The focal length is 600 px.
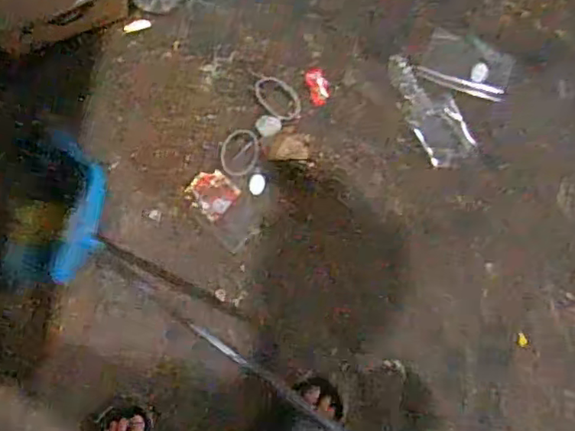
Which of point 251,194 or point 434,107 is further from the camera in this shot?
point 434,107

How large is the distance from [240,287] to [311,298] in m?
0.14

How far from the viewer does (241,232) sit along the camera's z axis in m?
1.18

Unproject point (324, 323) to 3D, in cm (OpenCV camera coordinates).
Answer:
(6.6, 20.3, 114.0)

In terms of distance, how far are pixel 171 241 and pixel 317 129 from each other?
37.8 centimetres

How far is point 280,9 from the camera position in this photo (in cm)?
129.0

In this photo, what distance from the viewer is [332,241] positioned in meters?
1.19

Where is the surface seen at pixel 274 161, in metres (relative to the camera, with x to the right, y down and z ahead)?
(-0.029, -0.107, 1.205)

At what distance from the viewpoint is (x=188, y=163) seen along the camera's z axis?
119.5cm

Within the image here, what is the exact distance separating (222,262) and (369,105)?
1.544 feet

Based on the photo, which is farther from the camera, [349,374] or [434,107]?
[434,107]

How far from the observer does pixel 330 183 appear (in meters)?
1.20

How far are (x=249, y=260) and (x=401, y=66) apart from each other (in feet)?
1.70

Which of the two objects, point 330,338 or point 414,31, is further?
point 414,31

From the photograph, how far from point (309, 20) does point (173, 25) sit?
0.987ft

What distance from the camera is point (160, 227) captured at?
3.820ft

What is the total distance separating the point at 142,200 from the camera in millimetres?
1172

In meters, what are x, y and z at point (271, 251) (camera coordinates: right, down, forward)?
(-0.033, 0.072, 1.186)

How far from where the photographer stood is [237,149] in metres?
1.21

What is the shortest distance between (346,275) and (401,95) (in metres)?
0.41

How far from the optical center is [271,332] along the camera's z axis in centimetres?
114.2
